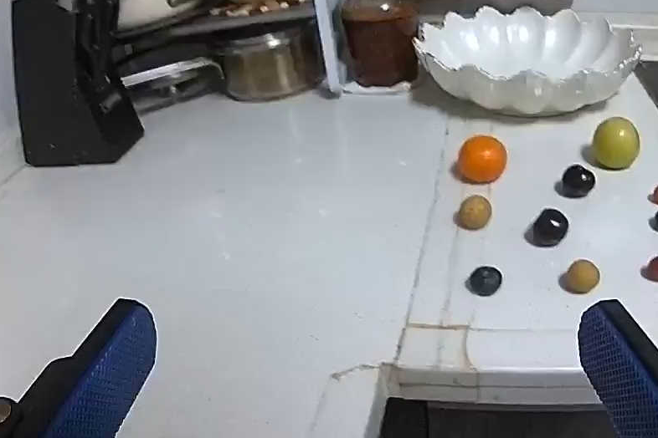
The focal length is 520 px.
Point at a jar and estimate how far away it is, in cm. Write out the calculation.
Pixel: (379, 12)
Endpoints: (344, 29), (416, 29)
Size in the image = 416 - 344 = 72 px
Real size ~ 9.2 cm
Depth = focal length * real size / size in the image = 520 * 9.2 / 72 = 66.4 cm
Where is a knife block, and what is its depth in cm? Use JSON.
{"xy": [77, 114], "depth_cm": 55.0}
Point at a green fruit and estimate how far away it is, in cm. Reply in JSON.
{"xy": [616, 145], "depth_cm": 43.0}
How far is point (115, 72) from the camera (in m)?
0.600
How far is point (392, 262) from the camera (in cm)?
38.0
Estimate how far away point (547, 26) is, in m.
0.700
